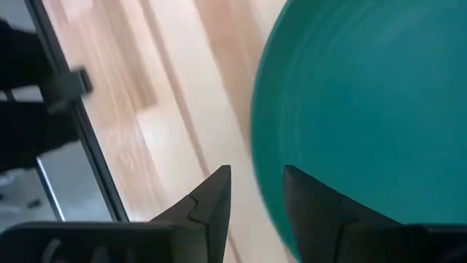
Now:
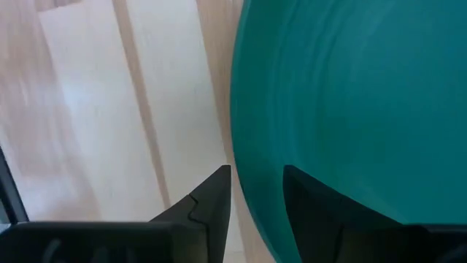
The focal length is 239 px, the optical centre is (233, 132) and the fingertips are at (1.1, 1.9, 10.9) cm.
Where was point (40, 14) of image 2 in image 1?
[136, 114]
